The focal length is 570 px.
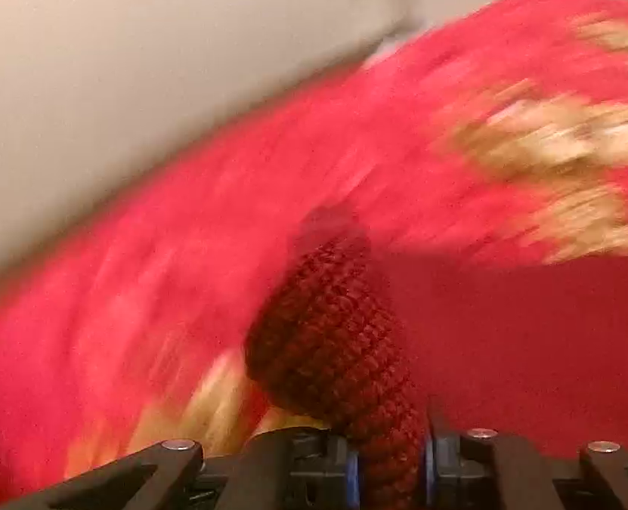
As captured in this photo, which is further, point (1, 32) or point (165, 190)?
point (1, 32)

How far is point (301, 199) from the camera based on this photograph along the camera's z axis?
20.21 inches

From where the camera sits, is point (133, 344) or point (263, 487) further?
point (133, 344)

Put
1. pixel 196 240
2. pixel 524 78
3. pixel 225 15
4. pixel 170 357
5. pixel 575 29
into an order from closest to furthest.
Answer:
pixel 170 357, pixel 196 240, pixel 524 78, pixel 575 29, pixel 225 15

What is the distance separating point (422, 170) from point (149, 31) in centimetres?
112.9

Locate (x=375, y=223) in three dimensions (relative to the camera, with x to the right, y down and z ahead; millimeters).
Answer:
(52, -27, 479)

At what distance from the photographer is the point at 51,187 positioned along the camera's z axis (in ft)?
4.30

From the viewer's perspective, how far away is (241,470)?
8.8cm

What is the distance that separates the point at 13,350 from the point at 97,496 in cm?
37.2

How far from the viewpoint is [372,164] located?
561 millimetres

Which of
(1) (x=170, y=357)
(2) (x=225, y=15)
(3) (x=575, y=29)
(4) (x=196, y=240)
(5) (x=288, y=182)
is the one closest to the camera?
(1) (x=170, y=357)

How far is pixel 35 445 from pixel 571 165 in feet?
1.80

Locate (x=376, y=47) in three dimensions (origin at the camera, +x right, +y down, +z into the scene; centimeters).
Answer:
(24.3, -86.1, 222.6)

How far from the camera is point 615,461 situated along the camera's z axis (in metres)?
0.08

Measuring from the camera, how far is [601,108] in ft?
2.17

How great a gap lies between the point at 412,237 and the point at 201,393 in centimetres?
21.5

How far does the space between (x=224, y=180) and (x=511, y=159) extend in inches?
11.55

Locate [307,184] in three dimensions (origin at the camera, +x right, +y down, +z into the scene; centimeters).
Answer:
(-0.7, -6.7, 53.4)

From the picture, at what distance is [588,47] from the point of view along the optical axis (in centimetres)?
88.4

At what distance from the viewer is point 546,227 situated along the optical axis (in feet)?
1.50

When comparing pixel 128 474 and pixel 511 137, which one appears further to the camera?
pixel 511 137

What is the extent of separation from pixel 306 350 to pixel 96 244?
1.411 feet

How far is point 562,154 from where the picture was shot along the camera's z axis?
56.4 cm
